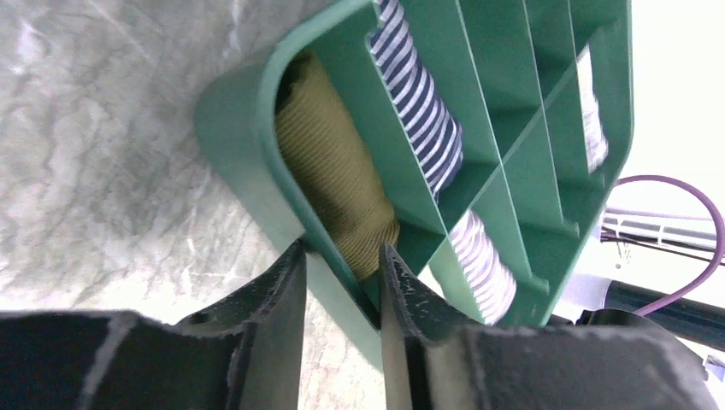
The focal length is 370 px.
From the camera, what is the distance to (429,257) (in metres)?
0.18

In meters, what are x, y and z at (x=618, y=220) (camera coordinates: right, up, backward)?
(0.417, -0.022, -0.592)

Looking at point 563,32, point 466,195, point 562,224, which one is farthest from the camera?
point 562,224

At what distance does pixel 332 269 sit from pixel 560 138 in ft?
0.79

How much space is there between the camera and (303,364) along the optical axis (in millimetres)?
101

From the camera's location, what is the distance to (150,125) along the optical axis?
0.485ft

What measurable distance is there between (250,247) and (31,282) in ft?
0.27

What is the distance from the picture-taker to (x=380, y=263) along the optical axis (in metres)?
0.12

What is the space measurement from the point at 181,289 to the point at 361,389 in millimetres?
156

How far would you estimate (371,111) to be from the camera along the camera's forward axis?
158 millimetres

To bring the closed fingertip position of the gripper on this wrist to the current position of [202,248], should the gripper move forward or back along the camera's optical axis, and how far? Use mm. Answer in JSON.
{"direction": "forward", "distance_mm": 21}

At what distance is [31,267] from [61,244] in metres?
0.01

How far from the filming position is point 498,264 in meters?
0.24

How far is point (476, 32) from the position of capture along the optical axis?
0.22 metres

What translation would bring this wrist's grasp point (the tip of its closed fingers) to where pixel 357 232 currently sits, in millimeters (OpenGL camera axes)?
(4, 6, -16)

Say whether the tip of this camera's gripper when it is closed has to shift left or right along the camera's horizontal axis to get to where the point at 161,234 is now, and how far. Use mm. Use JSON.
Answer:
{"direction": "left", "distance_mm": 80}

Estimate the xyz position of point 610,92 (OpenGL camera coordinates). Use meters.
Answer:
(0.193, 0.089, -0.283)

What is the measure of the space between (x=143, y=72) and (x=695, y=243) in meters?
0.71

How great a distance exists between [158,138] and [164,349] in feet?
0.45

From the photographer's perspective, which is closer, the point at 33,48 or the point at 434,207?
the point at 33,48

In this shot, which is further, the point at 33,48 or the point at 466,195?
the point at 466,195

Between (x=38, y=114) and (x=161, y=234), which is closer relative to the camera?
(x=38, y=114)

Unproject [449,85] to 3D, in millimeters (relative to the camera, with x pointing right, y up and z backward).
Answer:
(46, 63, -192)

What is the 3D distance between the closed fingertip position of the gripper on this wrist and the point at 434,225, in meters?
0.05

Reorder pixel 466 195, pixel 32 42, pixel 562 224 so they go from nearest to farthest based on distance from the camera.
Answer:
pixel 32 42, pixel 466 195, pixel 562 224

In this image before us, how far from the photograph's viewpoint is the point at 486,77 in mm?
229

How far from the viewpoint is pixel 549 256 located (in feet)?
0.89
